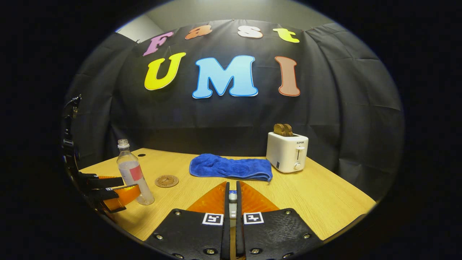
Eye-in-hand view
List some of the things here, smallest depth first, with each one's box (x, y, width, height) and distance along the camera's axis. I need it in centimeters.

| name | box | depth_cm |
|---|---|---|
| round wooden coaster | [155, 175, 24, 13] | 33.0 |
| white toaster | [266, 132, 42, 41] | 40.0 |
| blue towel | [189, 153, 84, 29] | 46.5 |
| yellow letter | [144, 52, 42, 38] | 56.3 |
| blue letter | [192, 55, 66, 44] | 56.5 |
| orange letter | [275, 56, 25, 40] | 57.5 |

